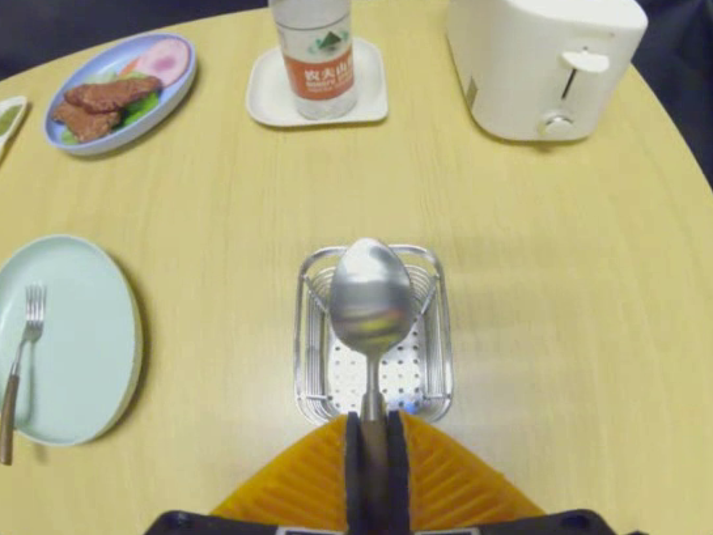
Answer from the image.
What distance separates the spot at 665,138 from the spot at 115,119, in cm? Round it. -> 61cm
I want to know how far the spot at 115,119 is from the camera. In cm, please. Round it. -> 38cm
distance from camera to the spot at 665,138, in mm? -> 349mm
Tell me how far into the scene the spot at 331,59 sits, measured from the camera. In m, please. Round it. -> 0.30m
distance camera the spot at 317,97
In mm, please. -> 344mm
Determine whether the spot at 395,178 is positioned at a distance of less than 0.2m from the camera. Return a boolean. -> False
